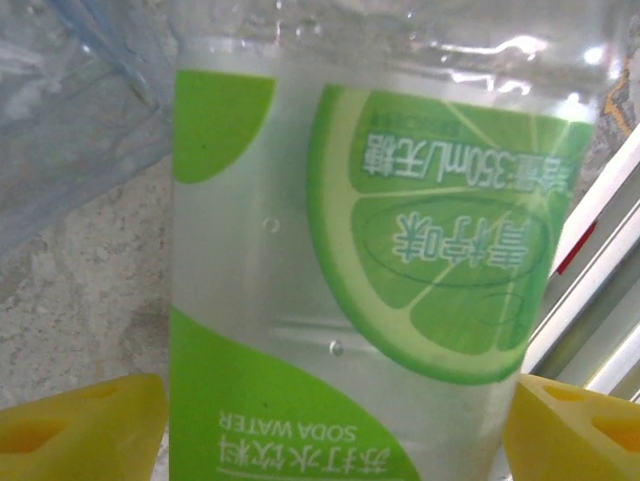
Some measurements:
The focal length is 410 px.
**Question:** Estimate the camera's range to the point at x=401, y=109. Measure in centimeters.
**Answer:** Maybe 4.4 centimeters.

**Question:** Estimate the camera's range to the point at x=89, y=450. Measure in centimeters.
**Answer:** Maybe 6.6 centimeters.

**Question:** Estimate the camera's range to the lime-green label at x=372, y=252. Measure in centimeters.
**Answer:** Maybe 4.7 centimeters.

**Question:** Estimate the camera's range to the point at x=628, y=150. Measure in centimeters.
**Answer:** Maybe 10.5 centimeters.

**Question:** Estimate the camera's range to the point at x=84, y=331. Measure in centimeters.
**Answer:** Maybe 10.9 centimeters.

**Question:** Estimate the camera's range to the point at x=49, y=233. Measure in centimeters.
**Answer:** Maybe 10.1 centimeters.

